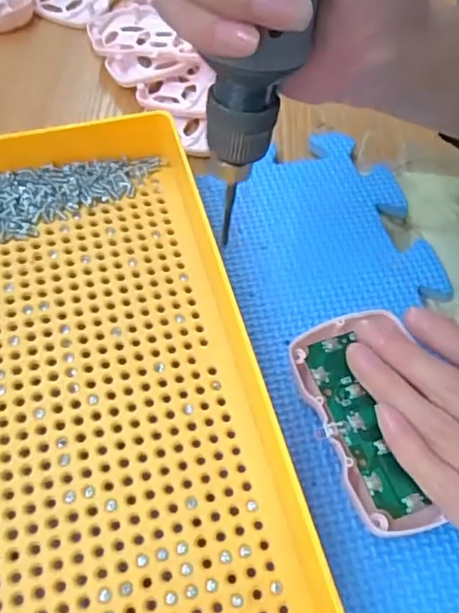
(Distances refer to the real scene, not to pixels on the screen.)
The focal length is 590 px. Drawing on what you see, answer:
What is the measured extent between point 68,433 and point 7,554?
4.5 cm

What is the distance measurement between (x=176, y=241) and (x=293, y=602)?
0.527 feet

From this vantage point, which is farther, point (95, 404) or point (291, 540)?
point (95, 404)

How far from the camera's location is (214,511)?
0.219 meters

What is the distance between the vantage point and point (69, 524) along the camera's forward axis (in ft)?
0.706

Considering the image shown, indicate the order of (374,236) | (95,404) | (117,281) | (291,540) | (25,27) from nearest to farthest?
(291,540) → (95,404) → (117,281) → (374,236) → (25,27)

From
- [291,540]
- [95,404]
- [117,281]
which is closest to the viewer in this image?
[291,540]

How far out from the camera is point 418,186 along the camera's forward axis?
0.339 meters

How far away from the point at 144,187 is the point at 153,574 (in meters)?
0.182

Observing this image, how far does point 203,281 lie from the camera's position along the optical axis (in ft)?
0.896

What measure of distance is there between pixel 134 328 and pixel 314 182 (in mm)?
135

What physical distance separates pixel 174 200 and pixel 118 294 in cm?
6.3

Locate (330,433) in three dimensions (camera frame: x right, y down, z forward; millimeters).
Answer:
(39, 49, 231)

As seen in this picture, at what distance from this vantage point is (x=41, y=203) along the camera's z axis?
0.287 m

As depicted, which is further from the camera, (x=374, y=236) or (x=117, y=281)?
(x=374, y=236)

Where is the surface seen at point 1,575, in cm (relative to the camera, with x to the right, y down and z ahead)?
(-7.8, 9.1, 20.7)

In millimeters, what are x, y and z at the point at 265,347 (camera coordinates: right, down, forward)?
(17, 18, 269)

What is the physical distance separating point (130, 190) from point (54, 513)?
0.157 m

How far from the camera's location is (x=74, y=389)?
0.241m

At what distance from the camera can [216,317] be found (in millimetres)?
263

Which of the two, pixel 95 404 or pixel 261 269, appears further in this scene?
pixel 261 269

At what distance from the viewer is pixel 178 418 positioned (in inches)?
9.33

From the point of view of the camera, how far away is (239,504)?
221mm
